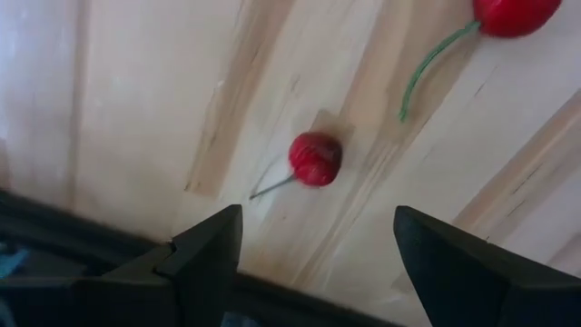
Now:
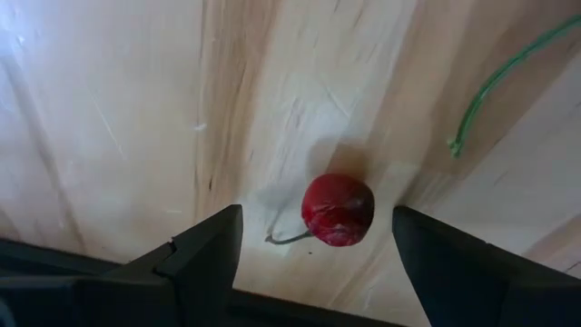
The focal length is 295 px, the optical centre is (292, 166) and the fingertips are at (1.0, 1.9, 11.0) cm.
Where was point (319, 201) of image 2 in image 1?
[302, 146]
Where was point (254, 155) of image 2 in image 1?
[255, 113]
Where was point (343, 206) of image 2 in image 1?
[320, 154]
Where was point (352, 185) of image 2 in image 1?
[328, 140]
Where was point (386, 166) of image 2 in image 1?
[353, 131]
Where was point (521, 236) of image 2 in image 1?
[450, 204]
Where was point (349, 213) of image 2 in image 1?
[325, 157]
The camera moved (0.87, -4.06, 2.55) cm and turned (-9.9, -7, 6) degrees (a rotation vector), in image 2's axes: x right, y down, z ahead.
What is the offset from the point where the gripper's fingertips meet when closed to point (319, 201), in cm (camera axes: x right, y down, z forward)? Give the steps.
In image 1: (302, 146)
Lens distortion: small
With the camera's turn undone = (302, 146) rotated by (9.9, 7, -6) degrees = (334, 90)
Disparity in y = 90 − 201 = -111 px
Pixels from centre = 90 − 166 = -76 px
Depth = (focal length × move down − pixels from centre × move ahead) / disparity = (295 × (-4.06) − (-76) × 2.55) / (-111) = (-1197.7 − (-193.8)) / (-111) = -1003.9 / (-111) = 9.0 cm
Right of the camera = (x − centre x) × depth / focal length = (319 − 292) × 9.0 / 295 = 0.8 cm
Down from the camera = (y − centre y) × depth / focal length = (201 − 166) × 9.0 / 295 = 1.1 cm
From the fingertips = (right, down, depth) − fingertips = (0.8, 1.1, 9.0) − (1.0, 1.9, 11.0) = (-0.2, -0.8, -2.0) cm
Between the fingers? maybe
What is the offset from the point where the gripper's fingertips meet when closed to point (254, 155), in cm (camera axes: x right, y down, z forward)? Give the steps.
In image 1: (255, 113)
Lens distortion: small
With the camera's turn undone = (255, 113) rotated by (9.9, 7, -6) degrees = (282, 61)
Disparity in y = 61 − 155 = -94 px
Pixels from centre = 61 − 166 = -105 px
Depth = (focal length × move down − pixels from centre × move ahead) / disparity = (295 × (-4.06) − (-105) × 2.55) / (-94) = (-1197.7 − (-267.75)) / (-94) = -929.95 / (-94) = 9.9 cm
Right of the camera = (x − centre x) × depth / focal length = (254 − 292) × 9.9 / 295 = -1.3 cm
Down from the camera = (y − centre y) × depth / focal length = (155 − 166) × 9.9 / 295 = -0.4 cm
From the fingertips = (right, down, depth) − fingertips = (-1.3, -0.4, 9.9) − (1.0, 1.9, 11.0) = (-2.3, -2.3, -1.1) cm
Between the fingers? no
